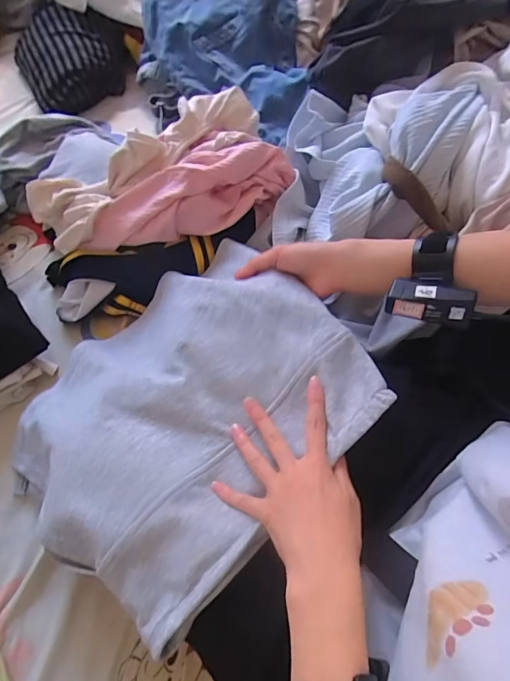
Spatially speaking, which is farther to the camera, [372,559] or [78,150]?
[78,150]

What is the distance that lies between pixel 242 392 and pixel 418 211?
0.971 feet

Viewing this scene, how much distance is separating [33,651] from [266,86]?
0.762 metres

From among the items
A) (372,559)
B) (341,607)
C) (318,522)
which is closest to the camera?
(341,607)

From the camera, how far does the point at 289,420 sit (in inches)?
15.80

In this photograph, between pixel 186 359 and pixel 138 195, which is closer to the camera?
pixel 186 359

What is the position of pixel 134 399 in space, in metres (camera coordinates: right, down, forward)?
(-0.122, 0.060, 0.424)

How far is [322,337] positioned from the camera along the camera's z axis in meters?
0.415

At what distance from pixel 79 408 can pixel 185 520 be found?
0.164m

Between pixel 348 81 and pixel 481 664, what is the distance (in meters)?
0.643

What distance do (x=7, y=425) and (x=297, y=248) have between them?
403mm

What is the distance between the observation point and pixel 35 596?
42.9 centimetres

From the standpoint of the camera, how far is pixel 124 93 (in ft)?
2.705

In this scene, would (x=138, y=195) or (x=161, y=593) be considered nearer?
(x=161, y=593)

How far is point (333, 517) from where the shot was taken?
32.0cm

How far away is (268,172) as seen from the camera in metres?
0.554

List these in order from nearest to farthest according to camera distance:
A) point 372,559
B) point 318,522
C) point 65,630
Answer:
1. point 318,522
2. point 372,559
3. point 65,630

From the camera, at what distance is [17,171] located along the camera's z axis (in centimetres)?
61.4

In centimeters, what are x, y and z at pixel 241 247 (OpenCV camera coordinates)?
(-1.6, -11.4, 52.5)

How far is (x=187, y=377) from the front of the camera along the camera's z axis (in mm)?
434

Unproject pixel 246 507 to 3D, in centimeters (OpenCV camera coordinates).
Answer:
(-0.8, 14.8, 36.7)

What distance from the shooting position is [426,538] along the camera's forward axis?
29.7 cm

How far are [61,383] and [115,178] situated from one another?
253 mm
